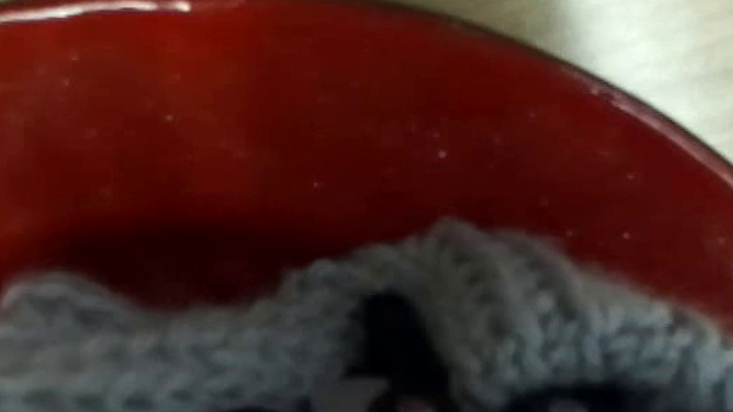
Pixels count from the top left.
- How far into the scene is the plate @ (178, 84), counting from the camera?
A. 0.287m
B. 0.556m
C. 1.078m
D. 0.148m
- D
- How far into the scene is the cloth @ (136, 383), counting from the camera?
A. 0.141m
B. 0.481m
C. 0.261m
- A
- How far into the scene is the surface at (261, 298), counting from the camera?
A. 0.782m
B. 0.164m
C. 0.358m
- B
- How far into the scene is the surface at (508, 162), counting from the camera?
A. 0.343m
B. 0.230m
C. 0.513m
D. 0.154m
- D
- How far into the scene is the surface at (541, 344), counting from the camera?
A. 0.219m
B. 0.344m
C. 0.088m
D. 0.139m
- D
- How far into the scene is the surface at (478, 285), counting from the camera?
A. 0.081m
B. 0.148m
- B
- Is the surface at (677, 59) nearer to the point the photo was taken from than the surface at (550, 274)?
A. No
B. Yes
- A
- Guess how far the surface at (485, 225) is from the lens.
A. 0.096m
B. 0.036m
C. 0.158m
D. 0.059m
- C
